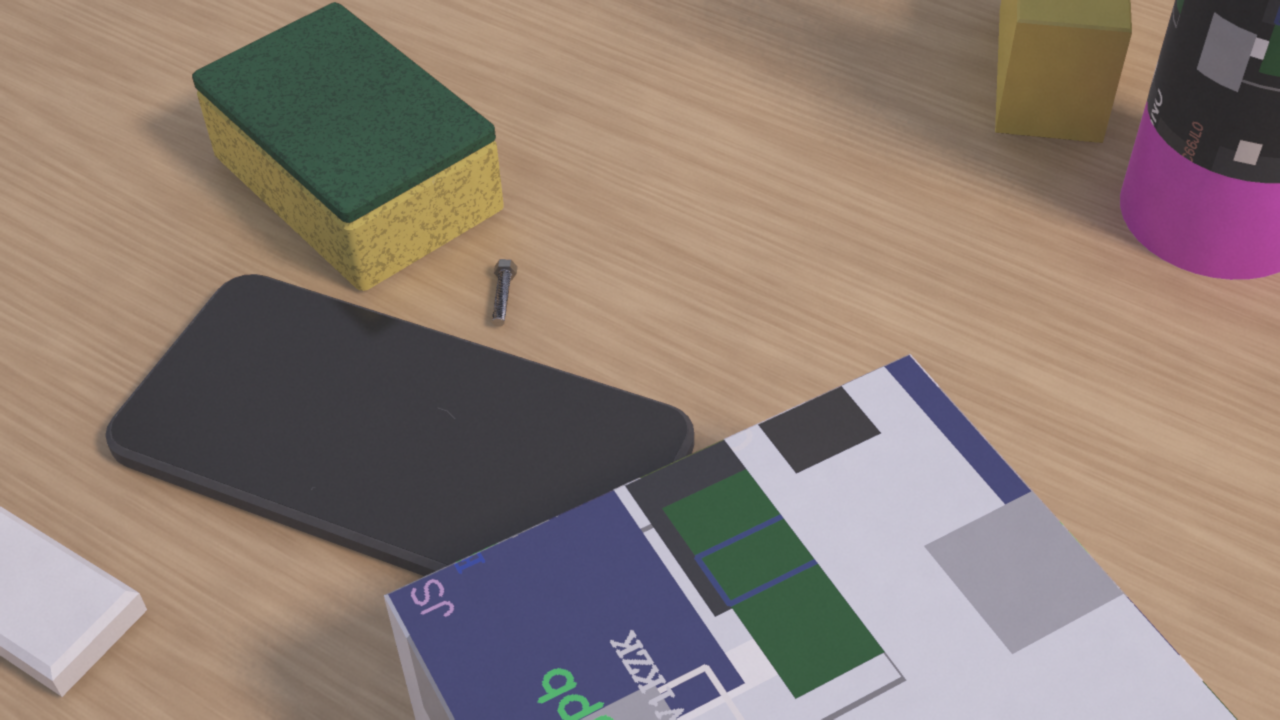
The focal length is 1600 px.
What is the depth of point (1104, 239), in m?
0.501
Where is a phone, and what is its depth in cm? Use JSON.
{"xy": [380, 427], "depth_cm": 44.6}
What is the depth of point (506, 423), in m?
0.446
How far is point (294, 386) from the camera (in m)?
0.456
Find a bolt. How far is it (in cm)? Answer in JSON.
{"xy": [502, 290], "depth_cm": 48.4}
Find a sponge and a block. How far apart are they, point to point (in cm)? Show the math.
Sponge: pixel (351, 143), depth ≈ 48.2 cm
Block: pixel (1060, 66), depth ≈ 50.9 cm
Difference in the image plane ≈ 22.3 cm
Depth difference = 50.9 - 48.2 = 2.7 cm
Total distance = √(difference in the image plane² + depth difference²) = √(22.3² + 2.7²) = 22.5 cm
